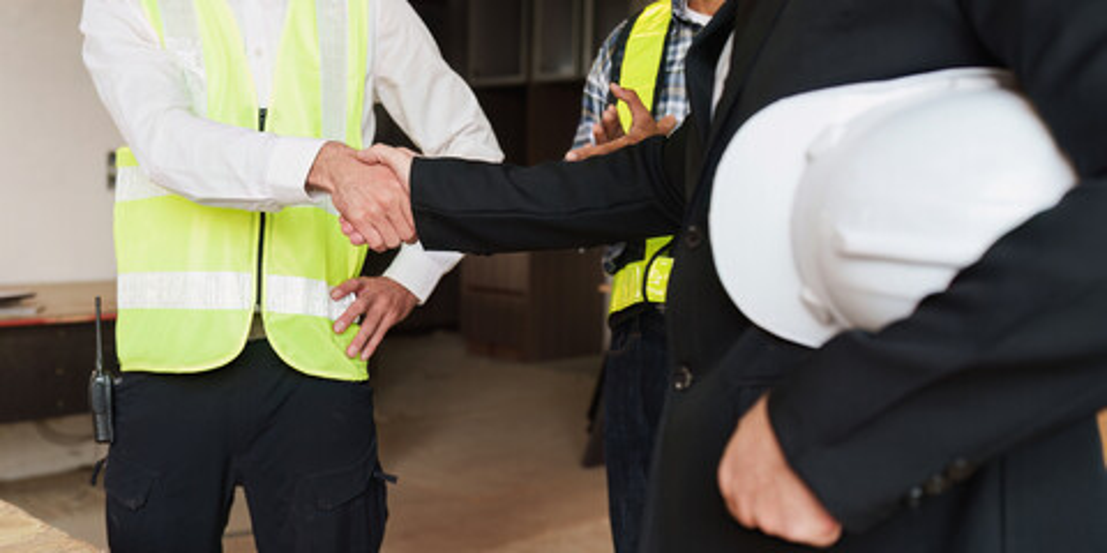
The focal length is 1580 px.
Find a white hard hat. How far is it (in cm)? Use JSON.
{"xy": [872, 199], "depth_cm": 141.9}
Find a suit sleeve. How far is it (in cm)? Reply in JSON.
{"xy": [550, 201], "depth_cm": 187.5}
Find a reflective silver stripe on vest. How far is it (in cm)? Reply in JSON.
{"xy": [185, 291], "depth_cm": 216.3}
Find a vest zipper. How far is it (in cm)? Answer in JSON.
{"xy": [261, 222], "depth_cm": 219.5}
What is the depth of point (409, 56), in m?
2.352
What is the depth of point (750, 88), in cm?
158.3
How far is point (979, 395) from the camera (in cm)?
139.7
